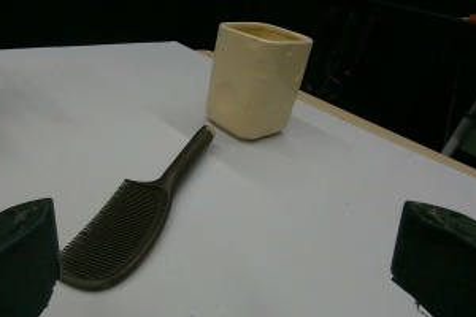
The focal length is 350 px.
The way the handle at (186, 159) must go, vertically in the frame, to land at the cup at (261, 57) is up.
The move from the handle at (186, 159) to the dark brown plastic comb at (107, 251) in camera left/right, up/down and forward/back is 5.0 centimeters to the left, 6.8 centimeters down and 8.7 centimeters back.
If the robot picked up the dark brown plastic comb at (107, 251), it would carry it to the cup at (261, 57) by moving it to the right in the frame.
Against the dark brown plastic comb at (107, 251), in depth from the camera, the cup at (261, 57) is farther.
